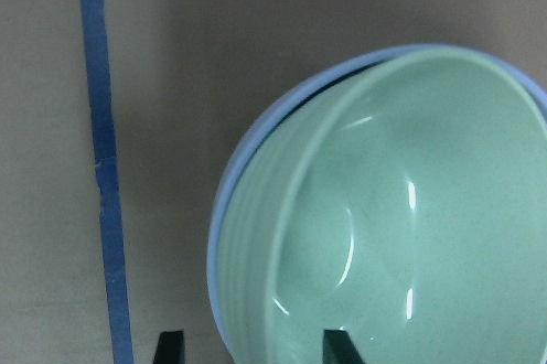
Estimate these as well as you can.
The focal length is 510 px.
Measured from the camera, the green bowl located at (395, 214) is twenty-four centimetres away.
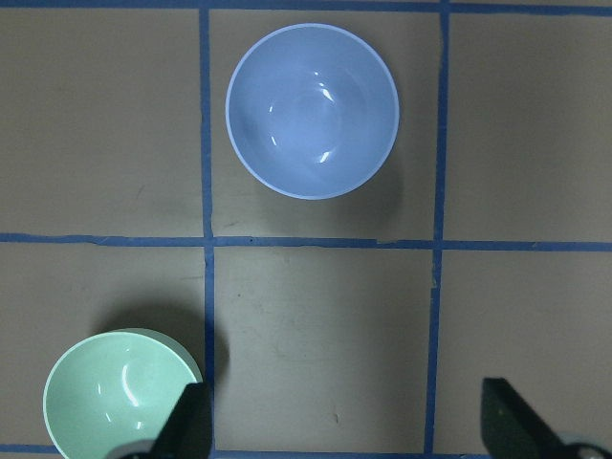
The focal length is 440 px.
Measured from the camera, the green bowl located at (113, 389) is forty-seven centimetres away.
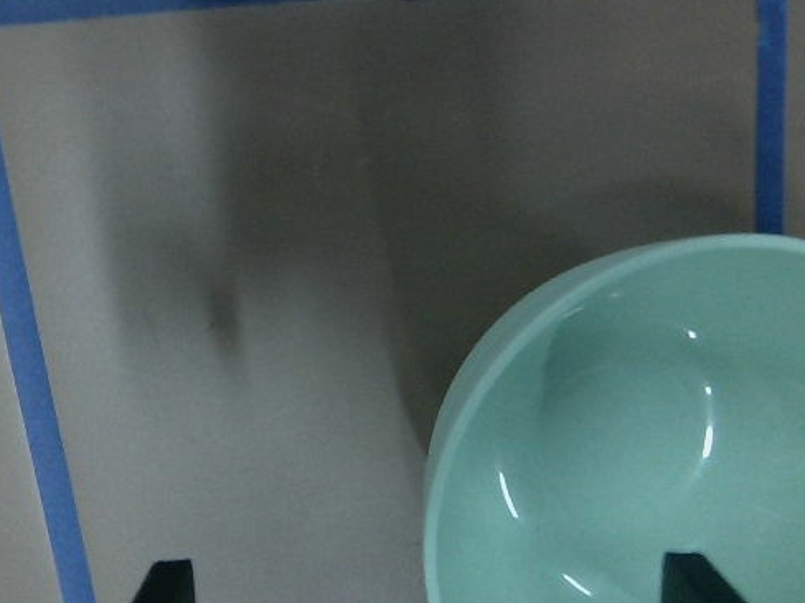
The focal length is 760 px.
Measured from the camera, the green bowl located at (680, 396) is twenty-three centimetres away.
